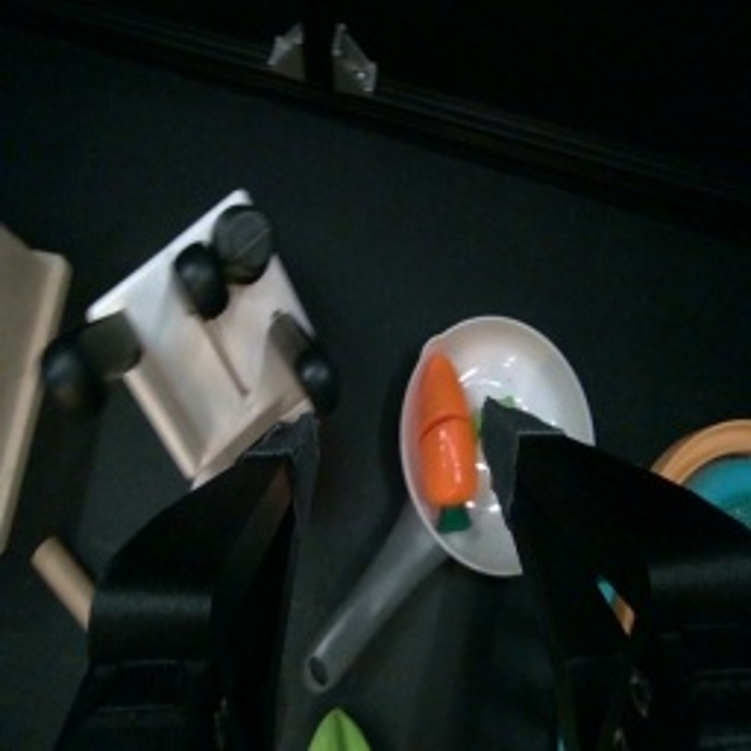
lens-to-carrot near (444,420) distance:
26 centimetres
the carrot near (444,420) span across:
3 centimetres
